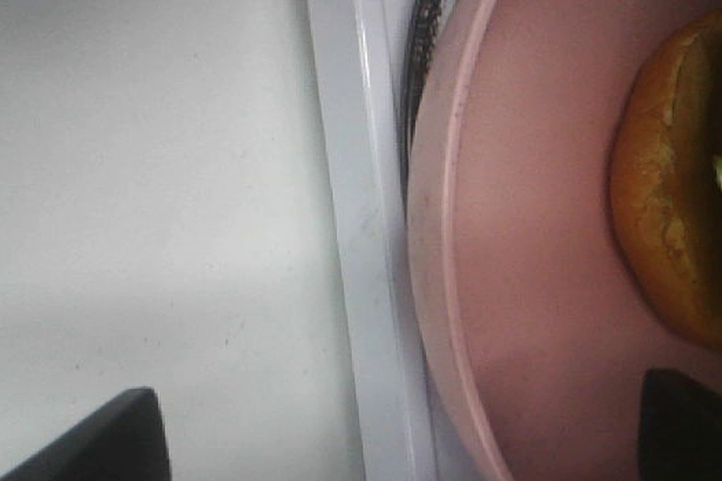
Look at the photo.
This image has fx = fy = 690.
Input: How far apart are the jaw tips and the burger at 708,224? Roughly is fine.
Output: 11 cm in a straight line.
